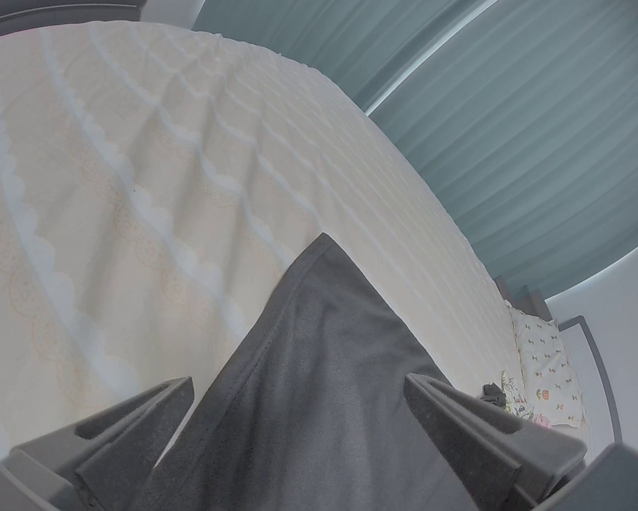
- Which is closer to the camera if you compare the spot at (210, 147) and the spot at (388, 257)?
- The spot at (210, 147).
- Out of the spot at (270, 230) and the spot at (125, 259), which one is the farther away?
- The spot at (270, 230).
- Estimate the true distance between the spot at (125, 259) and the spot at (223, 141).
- 16.5 centimeters.
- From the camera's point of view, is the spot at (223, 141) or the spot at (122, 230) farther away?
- The spot at (223, 141).
